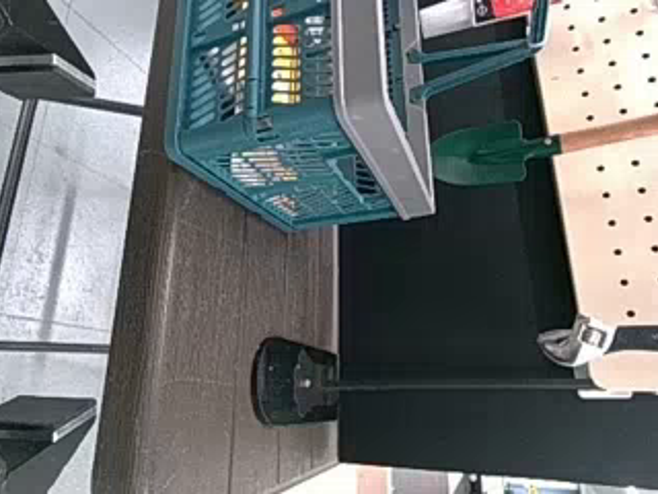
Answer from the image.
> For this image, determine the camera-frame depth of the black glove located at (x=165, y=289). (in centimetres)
not in view
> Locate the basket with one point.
(x=385, y=101)
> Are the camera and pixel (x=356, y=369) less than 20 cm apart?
no
